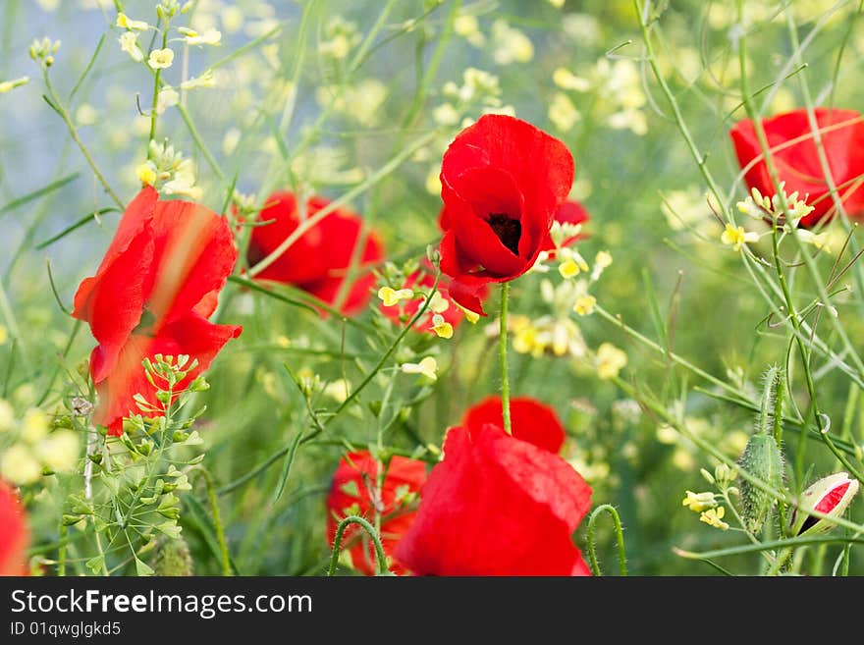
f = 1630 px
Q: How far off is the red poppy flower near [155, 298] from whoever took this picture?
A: Depth: 38.3 centimetres.
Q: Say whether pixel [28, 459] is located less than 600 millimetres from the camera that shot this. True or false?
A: True
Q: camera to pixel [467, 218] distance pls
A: 37.2 centimetres, roughly.
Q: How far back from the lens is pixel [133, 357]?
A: Roughly 38.6 centimetres from the viewpoint.
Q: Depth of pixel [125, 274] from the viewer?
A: Estimated at 36.8 centimetres.
